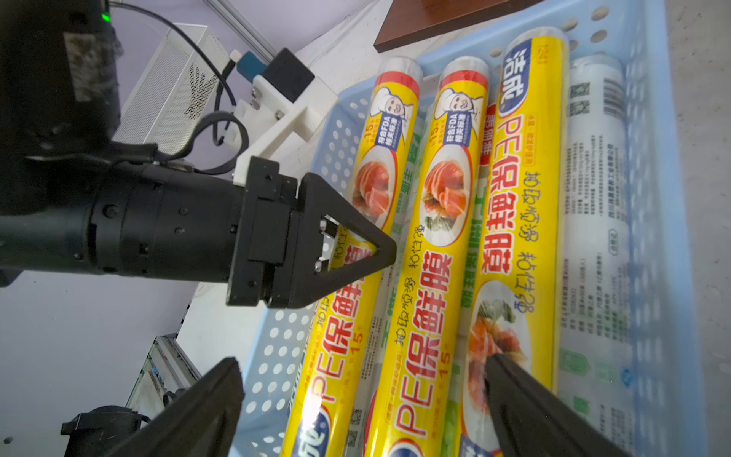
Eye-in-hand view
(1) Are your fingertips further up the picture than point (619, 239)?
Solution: no
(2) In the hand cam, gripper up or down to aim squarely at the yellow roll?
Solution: up
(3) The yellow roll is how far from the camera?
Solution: 20.6 centimetres
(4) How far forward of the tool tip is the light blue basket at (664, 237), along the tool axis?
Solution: 2.5 centimetres
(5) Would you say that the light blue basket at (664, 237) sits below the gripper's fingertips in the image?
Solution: no
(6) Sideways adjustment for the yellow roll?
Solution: 2.1 centimetres to the right
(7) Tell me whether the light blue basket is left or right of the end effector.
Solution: right
